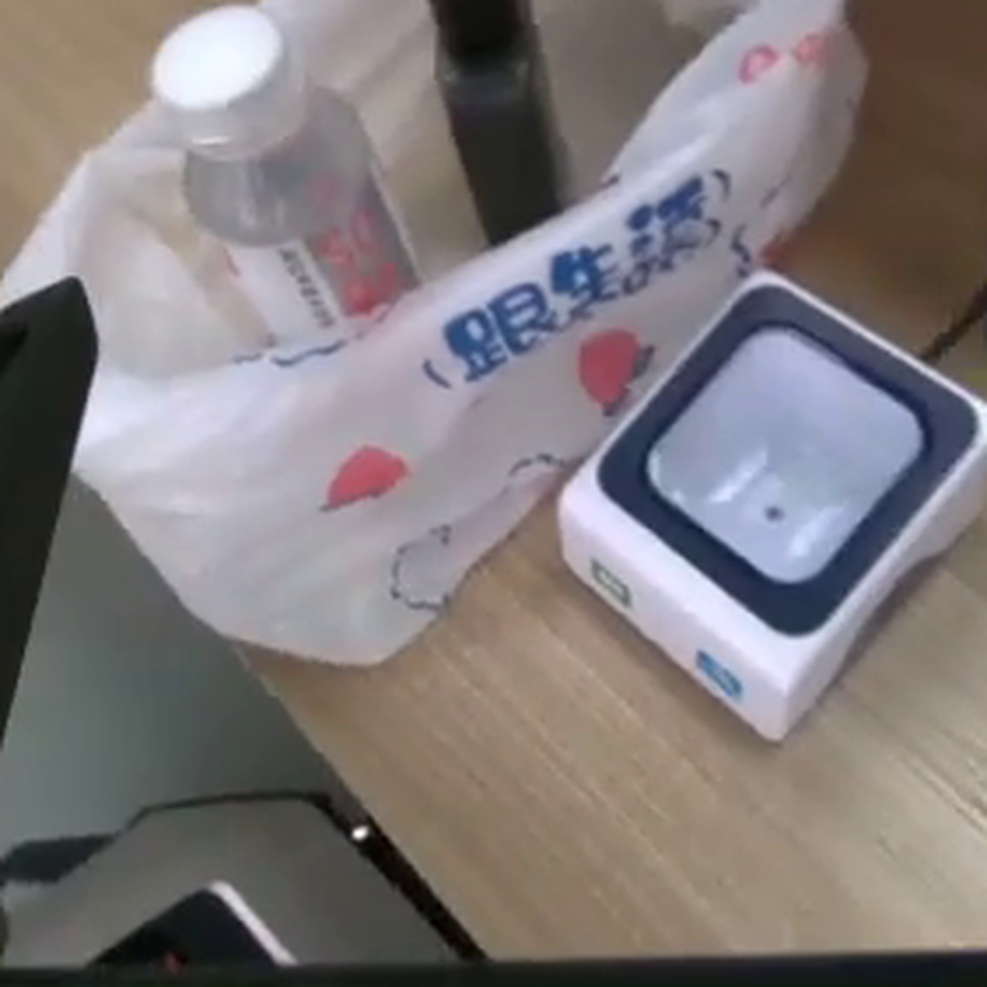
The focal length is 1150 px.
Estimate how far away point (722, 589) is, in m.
0.336
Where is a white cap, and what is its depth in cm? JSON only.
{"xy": [229, 64], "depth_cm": 29.7}
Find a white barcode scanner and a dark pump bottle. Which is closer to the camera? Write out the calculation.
White barcode scanner: pixel (782, 488), depth ≈ 34.5 cm
Dark pump bottle: pixel (495, 78), depth ≈ 41.1 cm
Depths: 34.5 < 41.1
Answer: white barcode scanner
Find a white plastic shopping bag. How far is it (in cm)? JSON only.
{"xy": [379, 502], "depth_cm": 36.6}
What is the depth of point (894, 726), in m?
0.358
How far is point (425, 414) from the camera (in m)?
0.351
